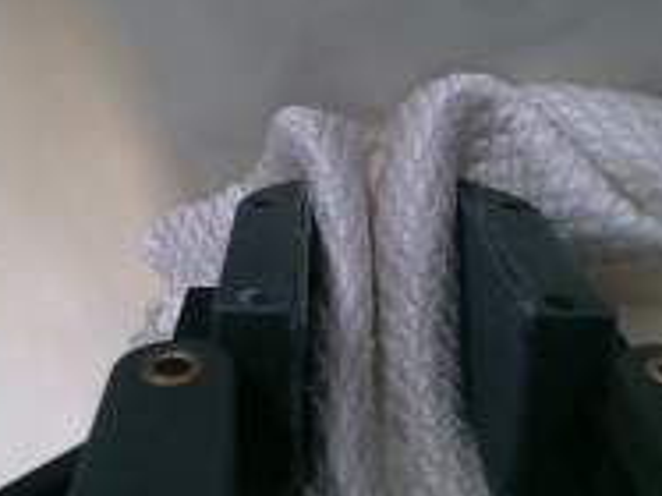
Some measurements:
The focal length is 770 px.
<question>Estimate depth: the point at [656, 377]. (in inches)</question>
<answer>The camera is 2.6 in from the point at [656, 377].</answer>
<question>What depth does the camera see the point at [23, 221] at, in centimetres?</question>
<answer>17.2 cm from the camera.</answer>
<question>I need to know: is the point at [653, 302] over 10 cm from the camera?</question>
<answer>yes</answer>
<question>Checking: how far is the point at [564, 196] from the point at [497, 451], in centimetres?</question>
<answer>3.4 cm</answer>
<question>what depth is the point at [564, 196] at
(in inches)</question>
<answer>I'd say 3.8 in.</answer>
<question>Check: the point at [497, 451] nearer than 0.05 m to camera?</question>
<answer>no</answer>
